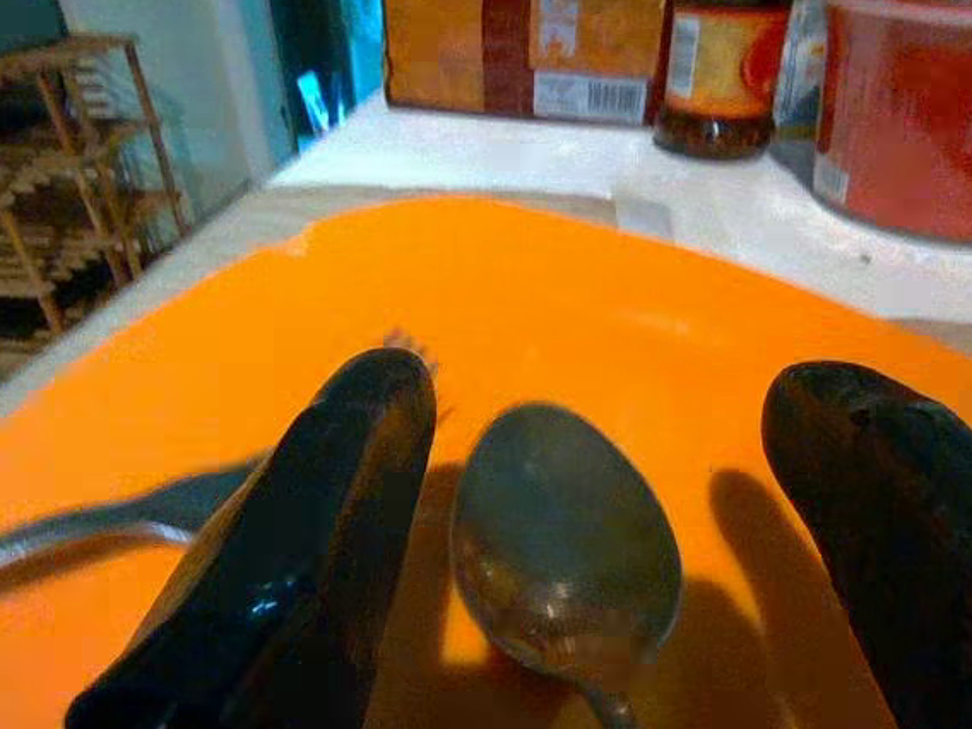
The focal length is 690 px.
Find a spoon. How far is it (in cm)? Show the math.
Pixel: (565, 548)
Edge pixels: (467, 469), (665, 638)
Size in the image = sqrt((665 - 467)**2 + (638 - 469)**2) = 260 px
Real size ~ 4.8 cm
Distance from the camera = focal length * real size / size in the image = 690 * 4.8 / 260 = 12.7 cm
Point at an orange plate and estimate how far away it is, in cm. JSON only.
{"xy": [640, 305], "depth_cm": 21.4}
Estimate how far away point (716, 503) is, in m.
0.148
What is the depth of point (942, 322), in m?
0.231
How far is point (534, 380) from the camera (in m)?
0.184
